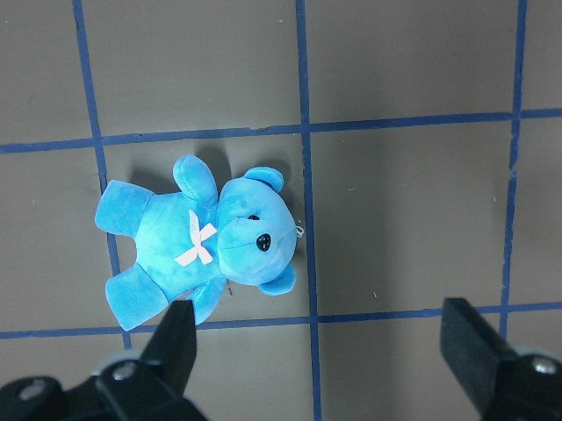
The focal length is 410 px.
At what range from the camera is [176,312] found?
5.20 inches

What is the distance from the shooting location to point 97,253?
18.81 inches

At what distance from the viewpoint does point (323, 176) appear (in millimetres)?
466

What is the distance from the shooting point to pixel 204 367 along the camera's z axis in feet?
1.638

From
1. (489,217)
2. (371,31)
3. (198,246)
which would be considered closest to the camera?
(198,246)

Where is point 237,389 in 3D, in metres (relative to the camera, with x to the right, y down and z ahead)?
(-0.059, 0.224, 0.504)

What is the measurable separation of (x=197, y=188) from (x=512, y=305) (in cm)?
39.7

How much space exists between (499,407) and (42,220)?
50.3 centimetres

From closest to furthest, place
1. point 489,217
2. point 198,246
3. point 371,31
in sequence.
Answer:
point 198,246 → point 371,31 → point 489,217

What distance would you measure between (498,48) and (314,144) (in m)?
0.228

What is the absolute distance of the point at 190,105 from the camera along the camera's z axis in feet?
1.488

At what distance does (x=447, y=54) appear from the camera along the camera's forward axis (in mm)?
448

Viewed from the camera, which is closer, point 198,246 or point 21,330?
point 198,246

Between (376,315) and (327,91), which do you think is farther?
(376,315)

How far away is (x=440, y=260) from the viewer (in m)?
0.482

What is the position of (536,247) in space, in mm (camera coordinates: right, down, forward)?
(298, 45, 481)

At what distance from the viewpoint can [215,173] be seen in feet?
1.522

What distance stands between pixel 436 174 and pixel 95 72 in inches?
15.76

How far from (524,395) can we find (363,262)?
0.389 metres

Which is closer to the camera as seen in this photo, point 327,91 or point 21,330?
point 327,91

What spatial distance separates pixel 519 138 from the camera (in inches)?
18.20

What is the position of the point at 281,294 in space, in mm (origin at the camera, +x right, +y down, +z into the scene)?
(-4, 93, 446)

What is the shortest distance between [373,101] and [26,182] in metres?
0.406
